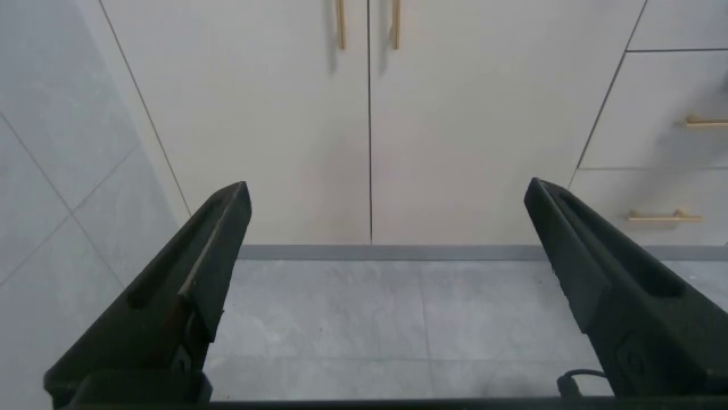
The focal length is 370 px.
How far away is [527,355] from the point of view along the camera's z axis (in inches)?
32.19

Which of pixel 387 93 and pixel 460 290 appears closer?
pixel 387 93

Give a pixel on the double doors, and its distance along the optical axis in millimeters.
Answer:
(370,125), 706 millimeters

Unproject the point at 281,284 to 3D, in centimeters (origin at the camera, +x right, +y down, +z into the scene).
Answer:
(-21.3, 19.5, 98.0)

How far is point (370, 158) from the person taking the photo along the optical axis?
0.755 meters

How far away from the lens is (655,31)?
58.3cm

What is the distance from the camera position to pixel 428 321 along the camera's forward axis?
88.9 centimetres

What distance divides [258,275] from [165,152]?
406 mm

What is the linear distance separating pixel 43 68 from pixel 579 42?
2.640 feet

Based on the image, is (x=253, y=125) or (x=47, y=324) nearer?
(x=47, y=324)

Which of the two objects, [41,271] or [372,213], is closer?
[41,271]

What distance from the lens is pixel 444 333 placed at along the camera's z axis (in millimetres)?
865

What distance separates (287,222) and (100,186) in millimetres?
370

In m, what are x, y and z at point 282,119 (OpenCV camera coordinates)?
(-0.150, -0.170, 0.698)

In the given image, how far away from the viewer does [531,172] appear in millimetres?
763

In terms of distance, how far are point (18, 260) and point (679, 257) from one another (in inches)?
54.31

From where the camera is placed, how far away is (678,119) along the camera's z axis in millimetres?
688

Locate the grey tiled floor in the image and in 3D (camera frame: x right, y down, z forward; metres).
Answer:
[375,319], at (0.032, 0.263, 0.897)

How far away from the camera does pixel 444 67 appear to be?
2.060ft
